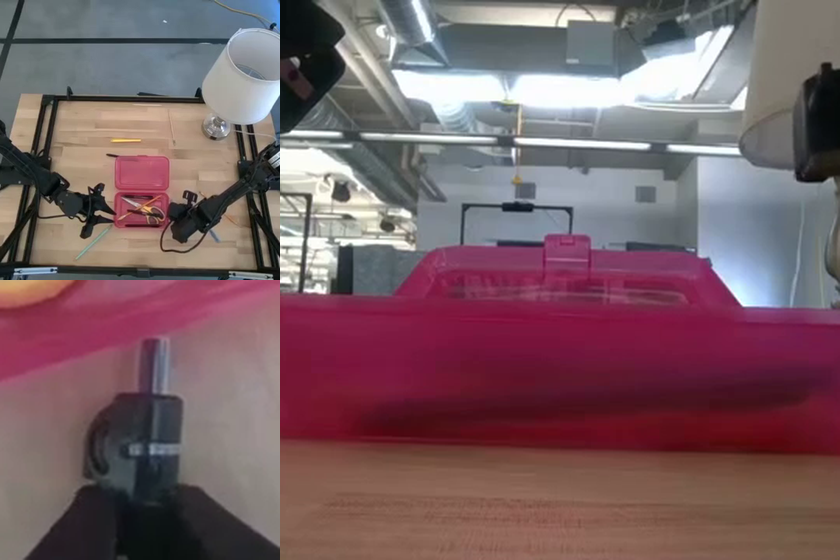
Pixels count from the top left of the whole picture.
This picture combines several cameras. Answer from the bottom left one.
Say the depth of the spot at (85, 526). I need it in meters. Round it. 0.09
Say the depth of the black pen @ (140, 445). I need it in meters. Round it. 0.10
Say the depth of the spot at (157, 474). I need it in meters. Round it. 0.10
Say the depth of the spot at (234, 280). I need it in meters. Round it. 0.11
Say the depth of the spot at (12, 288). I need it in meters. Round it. 0.10
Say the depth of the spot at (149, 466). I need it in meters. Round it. 0.10
